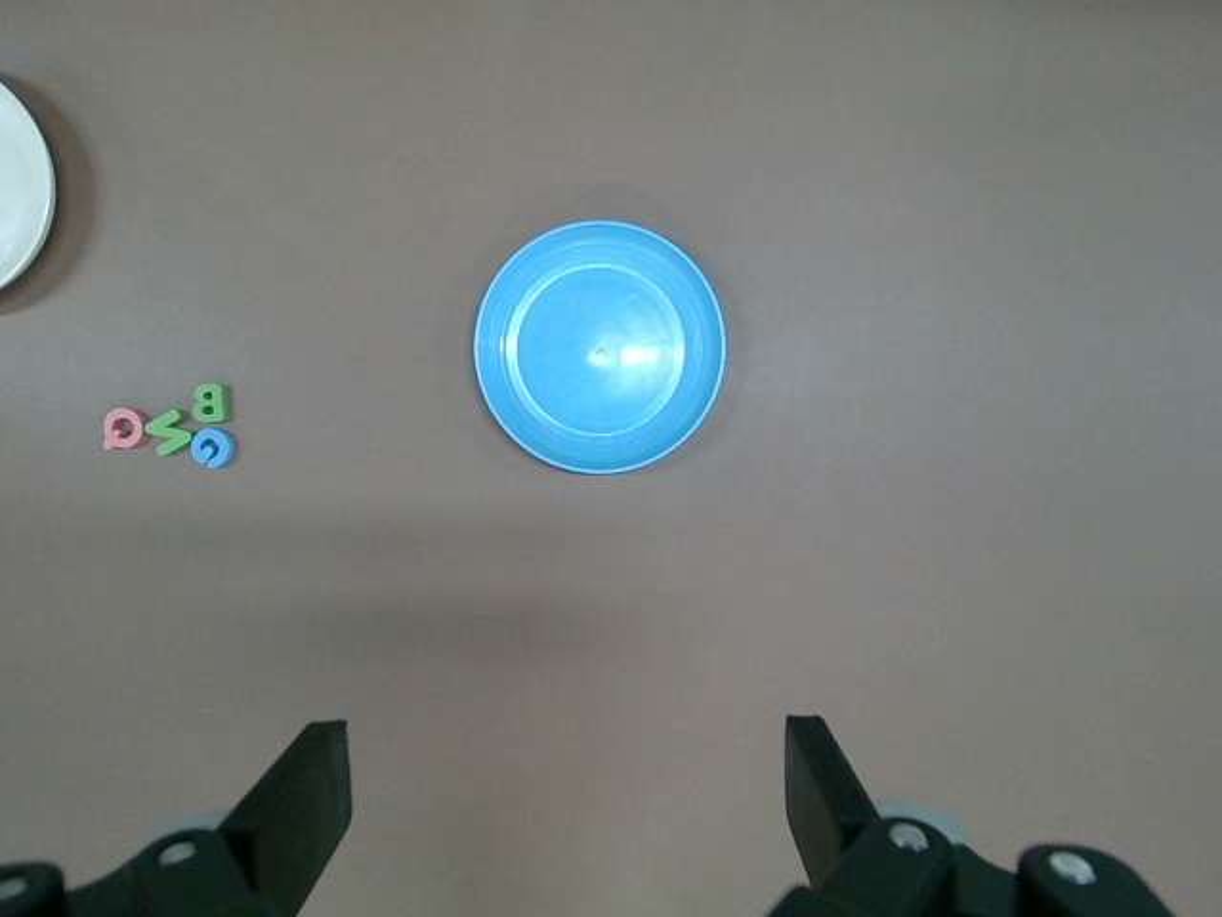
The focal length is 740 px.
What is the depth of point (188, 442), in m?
0.61
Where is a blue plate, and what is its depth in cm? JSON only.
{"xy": [600, 333], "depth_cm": 59.9}
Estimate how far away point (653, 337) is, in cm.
59.8
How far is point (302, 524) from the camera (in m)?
0.62
